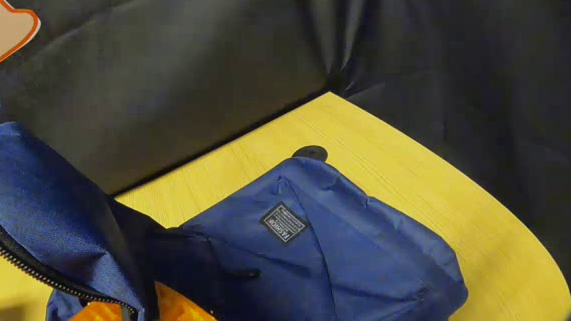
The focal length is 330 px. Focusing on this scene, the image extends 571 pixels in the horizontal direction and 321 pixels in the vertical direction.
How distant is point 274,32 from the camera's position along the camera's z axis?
0.481 m

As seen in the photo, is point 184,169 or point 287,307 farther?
point 184,169

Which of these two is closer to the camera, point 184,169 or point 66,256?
point 66,256

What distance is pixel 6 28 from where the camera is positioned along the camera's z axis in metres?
0.253

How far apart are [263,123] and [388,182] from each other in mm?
265

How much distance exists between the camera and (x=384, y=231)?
12.38 inches

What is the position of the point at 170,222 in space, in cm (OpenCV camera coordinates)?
(-16.0, 10.3, 43.0)

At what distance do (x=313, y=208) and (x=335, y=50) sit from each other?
0.357 meters

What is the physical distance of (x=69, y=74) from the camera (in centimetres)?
34.0

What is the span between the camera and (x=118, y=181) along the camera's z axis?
1.559 feet

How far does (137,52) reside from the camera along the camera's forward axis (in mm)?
380

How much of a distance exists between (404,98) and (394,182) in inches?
14.96

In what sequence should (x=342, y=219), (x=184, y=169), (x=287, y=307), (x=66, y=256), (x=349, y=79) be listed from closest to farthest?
(x=66, y=256), (x=287, y=307), (x=342, y=219), (x=184, y=169), (x=349, y=79)

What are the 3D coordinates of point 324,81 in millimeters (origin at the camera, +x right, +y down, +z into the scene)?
(83, -164, 597)

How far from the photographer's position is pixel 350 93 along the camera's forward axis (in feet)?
2.099

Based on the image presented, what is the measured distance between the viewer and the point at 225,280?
0.954ft

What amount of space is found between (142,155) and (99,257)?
40.8cm

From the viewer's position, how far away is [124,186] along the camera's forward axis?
19.19 inches

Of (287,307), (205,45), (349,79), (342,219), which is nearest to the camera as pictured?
(287,307)

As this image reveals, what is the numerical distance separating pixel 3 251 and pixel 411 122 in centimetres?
79.7

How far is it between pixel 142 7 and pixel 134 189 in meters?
0.341

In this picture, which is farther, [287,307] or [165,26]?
[165,26]

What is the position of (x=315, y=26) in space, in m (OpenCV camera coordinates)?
(0.072, -0.253, 0.516)
